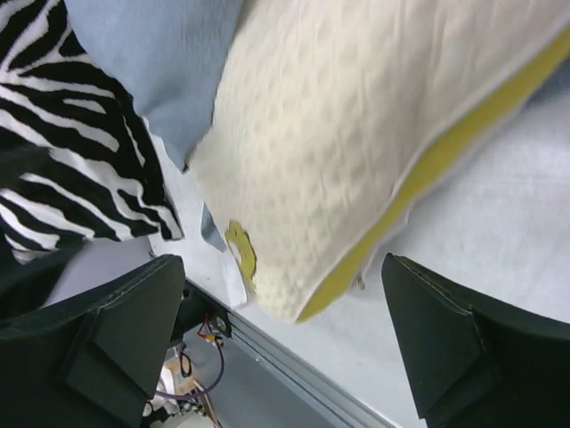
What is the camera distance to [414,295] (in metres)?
0.11

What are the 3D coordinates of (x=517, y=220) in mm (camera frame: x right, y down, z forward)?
(133, 4, 197)

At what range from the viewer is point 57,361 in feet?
0.22

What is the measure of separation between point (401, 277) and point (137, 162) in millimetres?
608

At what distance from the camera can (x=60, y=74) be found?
0.56 m

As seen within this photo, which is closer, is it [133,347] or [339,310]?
[133,347]

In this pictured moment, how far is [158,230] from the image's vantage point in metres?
0.70

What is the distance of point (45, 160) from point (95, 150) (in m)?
0.08

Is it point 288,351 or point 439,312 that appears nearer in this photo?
point 439,312

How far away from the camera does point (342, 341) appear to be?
379 mm

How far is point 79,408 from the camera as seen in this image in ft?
0.24

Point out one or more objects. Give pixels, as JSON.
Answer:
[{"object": "pillow", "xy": [329, 134]}, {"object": "pillowcase", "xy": [151, 53]}]

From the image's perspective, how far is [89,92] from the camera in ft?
1.92

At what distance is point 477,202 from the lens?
0.694 feet

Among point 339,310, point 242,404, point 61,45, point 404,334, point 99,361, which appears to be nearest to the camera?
point 99,361

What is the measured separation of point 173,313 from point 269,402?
22.96 inches

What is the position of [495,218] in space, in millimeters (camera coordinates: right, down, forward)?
(126, 4, 206)

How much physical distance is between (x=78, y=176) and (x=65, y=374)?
2.051ft
